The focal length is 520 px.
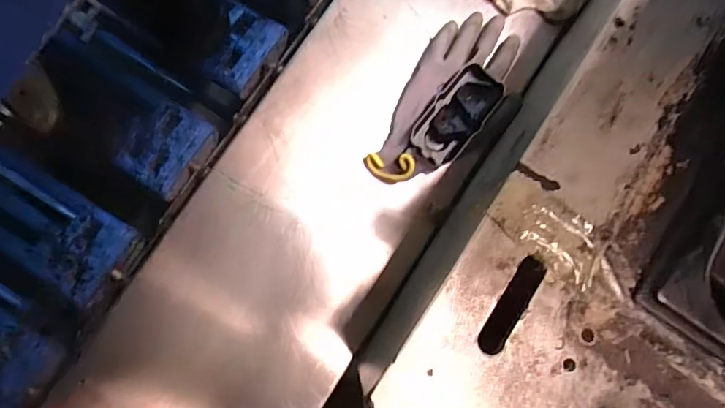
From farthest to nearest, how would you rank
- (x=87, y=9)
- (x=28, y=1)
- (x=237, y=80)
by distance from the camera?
1. (x=87, y=9)
2. (x=237, y=80)
3. (x=28, y=1)

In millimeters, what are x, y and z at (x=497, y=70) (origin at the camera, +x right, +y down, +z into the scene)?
(144, -143, 552)

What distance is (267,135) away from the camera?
21.35 inches

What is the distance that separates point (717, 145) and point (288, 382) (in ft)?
1.409

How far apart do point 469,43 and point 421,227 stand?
0.663ft

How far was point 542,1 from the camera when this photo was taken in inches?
22.54

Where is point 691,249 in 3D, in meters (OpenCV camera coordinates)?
(0.246, 0.034, 0.386)

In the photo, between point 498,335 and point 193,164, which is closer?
point 498,335

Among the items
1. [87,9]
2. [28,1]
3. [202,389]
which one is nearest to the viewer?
[28,1]

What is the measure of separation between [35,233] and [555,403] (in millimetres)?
522

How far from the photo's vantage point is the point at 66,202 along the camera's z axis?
21.58 inches

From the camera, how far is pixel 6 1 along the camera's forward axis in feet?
0.572

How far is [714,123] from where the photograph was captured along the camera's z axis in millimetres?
409

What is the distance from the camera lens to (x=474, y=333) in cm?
37.4

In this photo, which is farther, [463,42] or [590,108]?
[463,42]

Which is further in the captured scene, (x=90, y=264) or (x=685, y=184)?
(x=90, y=264)

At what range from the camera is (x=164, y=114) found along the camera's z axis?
0.566 metres

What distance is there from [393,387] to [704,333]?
23.2 cm

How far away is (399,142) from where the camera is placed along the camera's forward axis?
53.7cm

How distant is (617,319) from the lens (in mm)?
383

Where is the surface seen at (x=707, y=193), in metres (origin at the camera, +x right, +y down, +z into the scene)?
(0.264, -0.008, 0.396)

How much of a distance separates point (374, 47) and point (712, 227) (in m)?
0.363

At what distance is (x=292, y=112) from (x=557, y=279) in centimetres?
31.4
